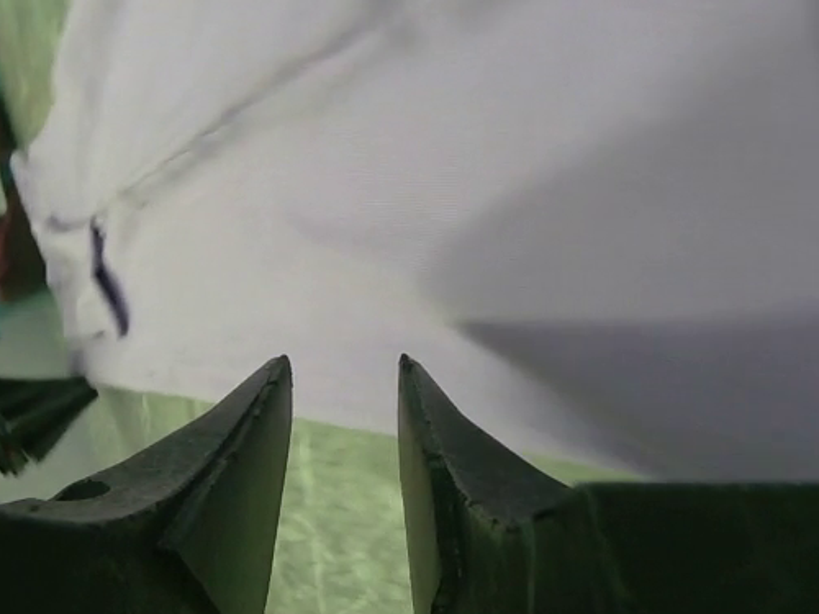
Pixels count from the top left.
- What is the remaining forward travel for the fingers to reach the cloth at (542, 151)?
- 2.6 cm from the fingertips.
- Relative to the gripper, how far over to the left or right is the cloth at (542, 151)?
- It's 4.2 cm right.
